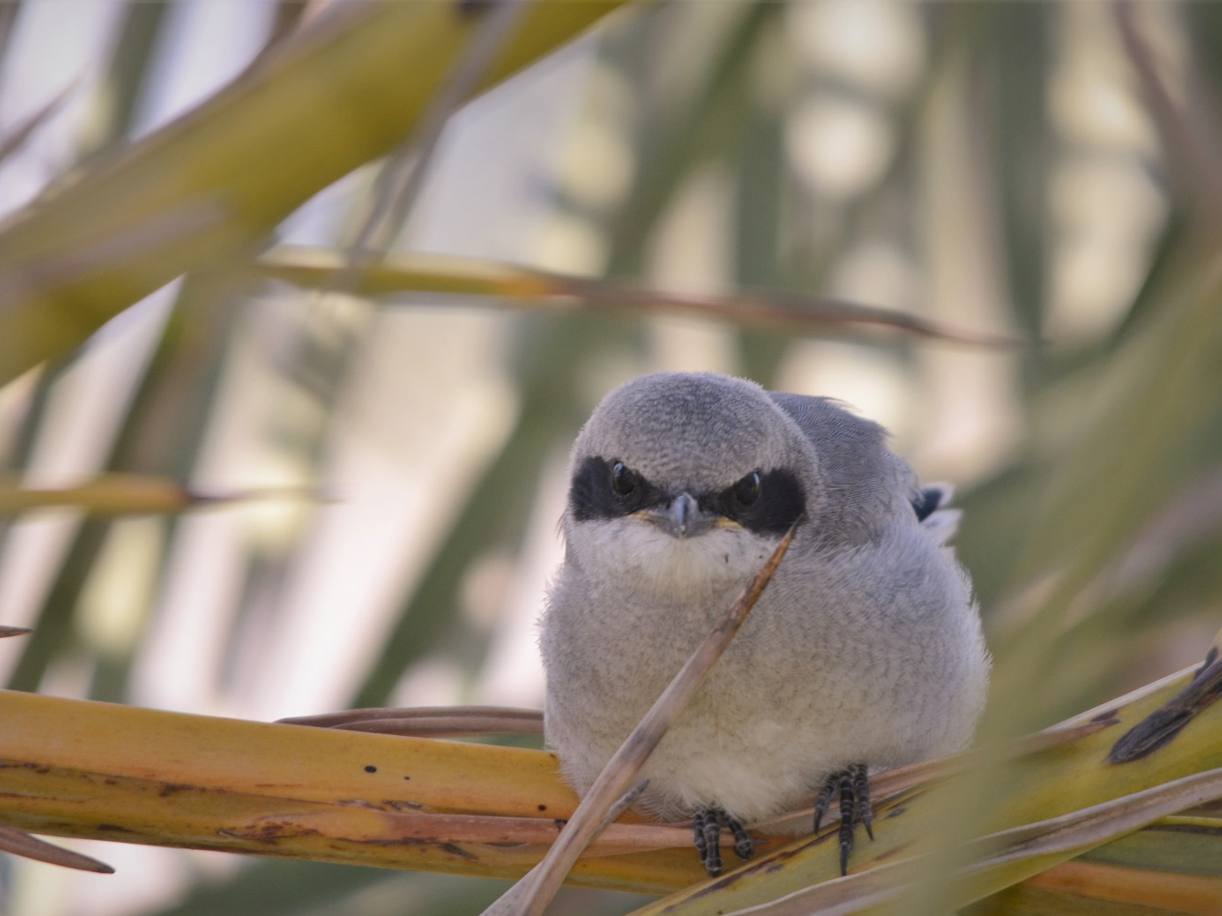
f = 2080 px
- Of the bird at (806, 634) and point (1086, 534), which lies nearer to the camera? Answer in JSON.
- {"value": "point (1086, 534)"}
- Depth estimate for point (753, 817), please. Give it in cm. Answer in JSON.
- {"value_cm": 25.0}
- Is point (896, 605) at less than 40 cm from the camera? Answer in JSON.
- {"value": true}
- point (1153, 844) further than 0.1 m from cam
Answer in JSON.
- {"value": true}
